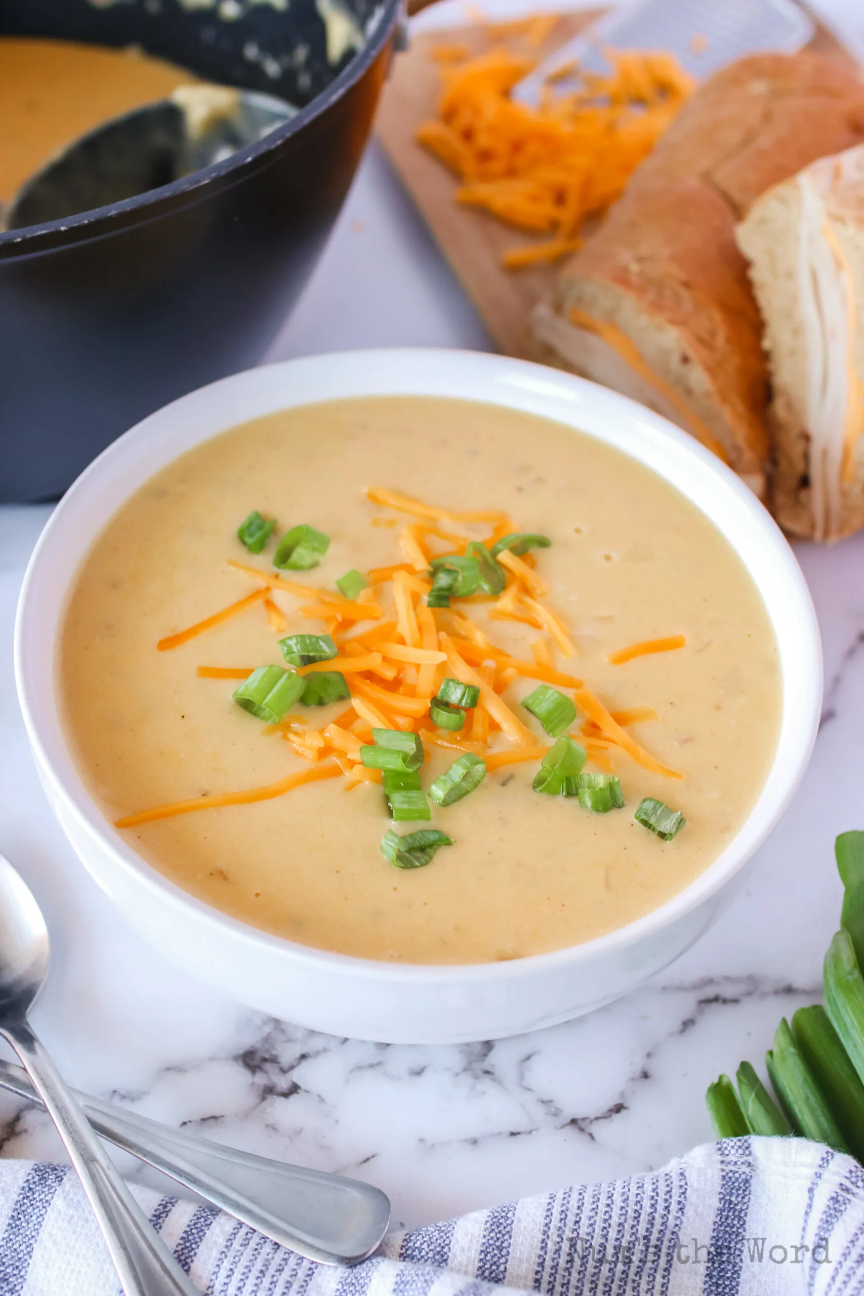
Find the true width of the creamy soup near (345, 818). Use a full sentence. The creamy soup near (345, 818) is approximately 145 millimeters in width.
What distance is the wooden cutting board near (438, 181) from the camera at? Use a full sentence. The camera sees the wooden cutting board near (438, 181) at a depth of 575 millimeters.
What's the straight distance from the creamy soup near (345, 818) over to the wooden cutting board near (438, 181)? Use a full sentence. The vector from the creamy soup near (345, 818) to the wooden cutting board near (438, 181) has a length of 269 millimeters.
